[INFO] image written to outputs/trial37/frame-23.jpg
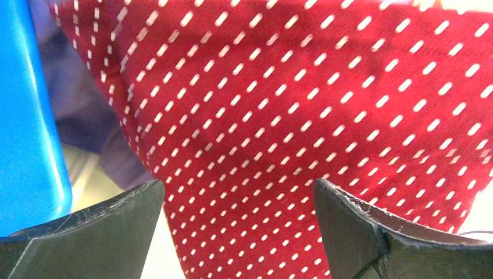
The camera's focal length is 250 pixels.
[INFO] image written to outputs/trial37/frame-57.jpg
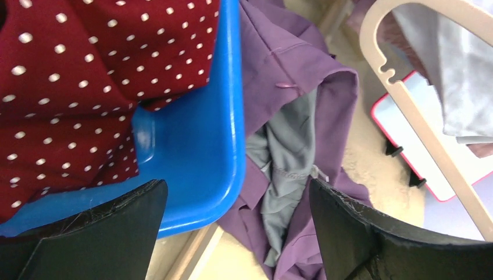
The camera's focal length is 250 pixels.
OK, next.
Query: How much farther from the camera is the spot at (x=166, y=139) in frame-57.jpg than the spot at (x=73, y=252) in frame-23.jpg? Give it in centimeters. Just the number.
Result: 18.5
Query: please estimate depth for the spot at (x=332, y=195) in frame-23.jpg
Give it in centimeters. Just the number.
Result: 11.4
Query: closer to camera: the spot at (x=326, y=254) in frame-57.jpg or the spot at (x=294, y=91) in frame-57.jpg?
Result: spot at (x=326, y=254) in frame-57.jpg
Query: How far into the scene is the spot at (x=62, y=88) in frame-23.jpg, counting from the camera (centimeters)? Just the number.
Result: 28.8
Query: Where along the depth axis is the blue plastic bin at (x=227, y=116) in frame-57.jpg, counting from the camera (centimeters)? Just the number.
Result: 18.8
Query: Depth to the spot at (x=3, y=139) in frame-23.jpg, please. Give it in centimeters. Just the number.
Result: 25.2
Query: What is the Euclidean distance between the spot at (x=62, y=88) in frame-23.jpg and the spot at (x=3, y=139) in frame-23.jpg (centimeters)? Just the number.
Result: 7.7
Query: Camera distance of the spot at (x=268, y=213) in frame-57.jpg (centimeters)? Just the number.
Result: 31.3
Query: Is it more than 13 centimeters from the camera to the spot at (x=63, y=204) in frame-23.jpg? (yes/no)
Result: Yes
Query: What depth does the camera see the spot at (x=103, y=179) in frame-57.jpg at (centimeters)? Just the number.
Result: 20.2
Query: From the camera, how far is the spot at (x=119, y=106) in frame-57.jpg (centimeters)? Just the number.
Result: 14.7
